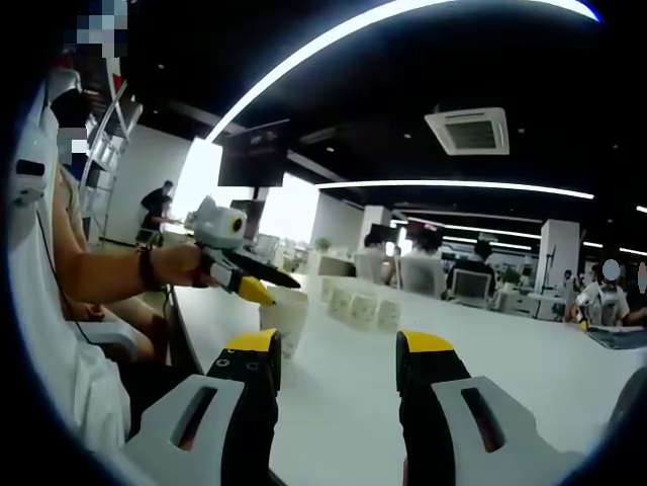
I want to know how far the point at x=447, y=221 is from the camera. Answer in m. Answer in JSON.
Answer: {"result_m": 5.80}
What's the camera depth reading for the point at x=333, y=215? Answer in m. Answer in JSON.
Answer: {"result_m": 6.60}
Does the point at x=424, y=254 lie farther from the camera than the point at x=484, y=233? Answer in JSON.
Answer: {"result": false}
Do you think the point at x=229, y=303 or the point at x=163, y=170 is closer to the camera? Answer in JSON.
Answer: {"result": "point at x=229, y=303"}
